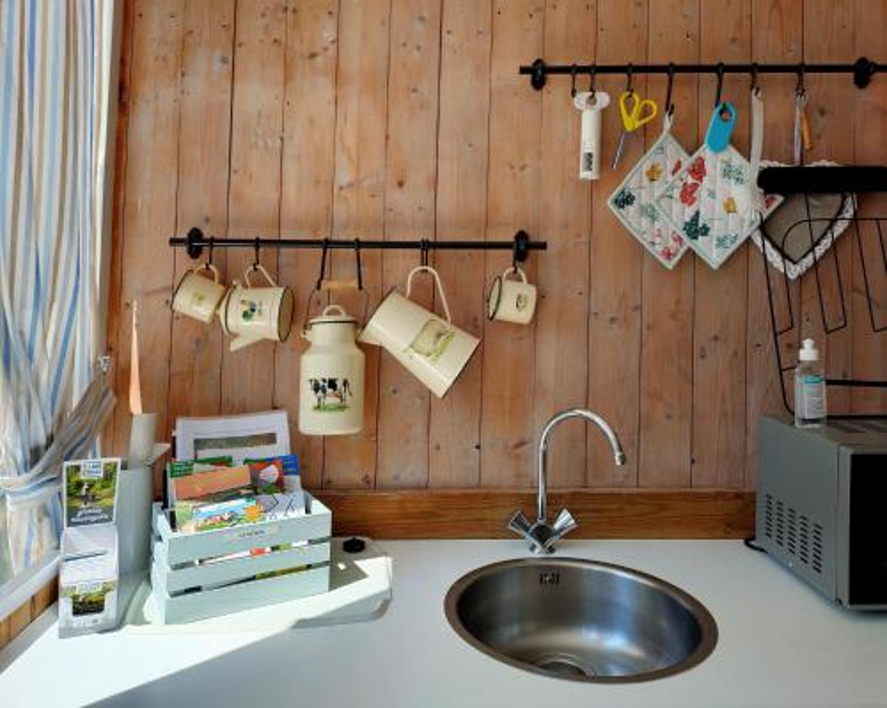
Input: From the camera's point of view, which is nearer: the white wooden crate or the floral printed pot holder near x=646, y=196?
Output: the white wooden crate
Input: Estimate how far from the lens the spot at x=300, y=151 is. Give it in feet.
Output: 5.8 feet
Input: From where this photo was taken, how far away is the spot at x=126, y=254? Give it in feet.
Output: 5.7 feet
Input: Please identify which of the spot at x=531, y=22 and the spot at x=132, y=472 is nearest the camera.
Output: the spot at x=132, y=472
